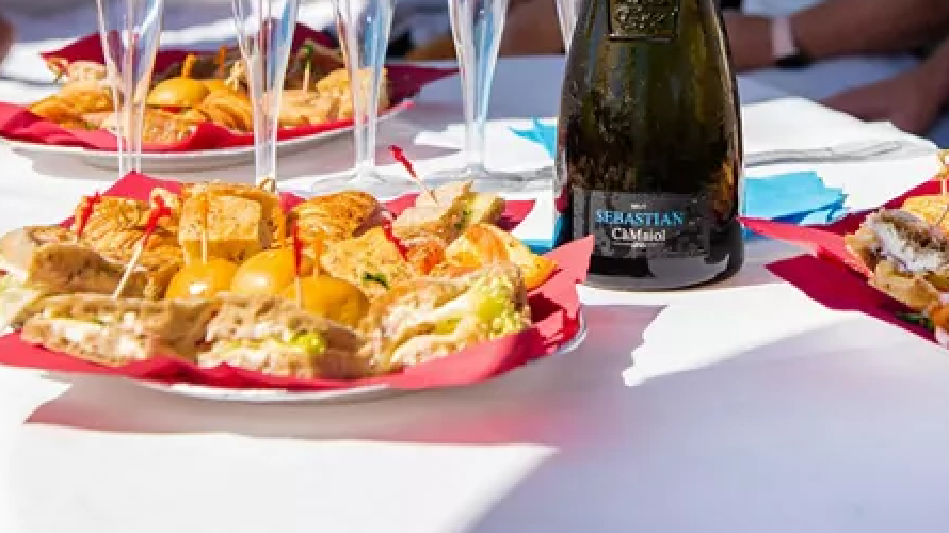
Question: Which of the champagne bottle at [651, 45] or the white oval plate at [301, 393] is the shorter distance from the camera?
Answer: white oval plate

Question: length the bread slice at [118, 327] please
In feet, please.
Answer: 0.3

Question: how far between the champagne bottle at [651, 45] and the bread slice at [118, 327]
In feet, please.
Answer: 1.1

